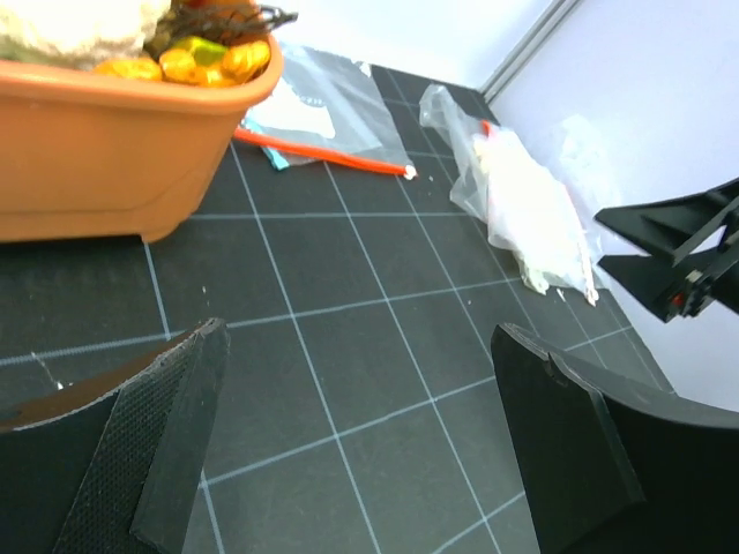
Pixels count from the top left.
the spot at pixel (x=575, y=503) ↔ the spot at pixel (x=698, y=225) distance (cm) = 34.9
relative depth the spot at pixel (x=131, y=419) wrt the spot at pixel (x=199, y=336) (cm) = -4.0
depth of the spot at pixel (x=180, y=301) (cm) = 35.0
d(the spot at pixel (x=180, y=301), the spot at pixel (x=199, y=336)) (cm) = 24.2
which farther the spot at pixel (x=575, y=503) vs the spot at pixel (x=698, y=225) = spot at pixel (x=698, y=225)
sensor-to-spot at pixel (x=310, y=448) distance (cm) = 34.1
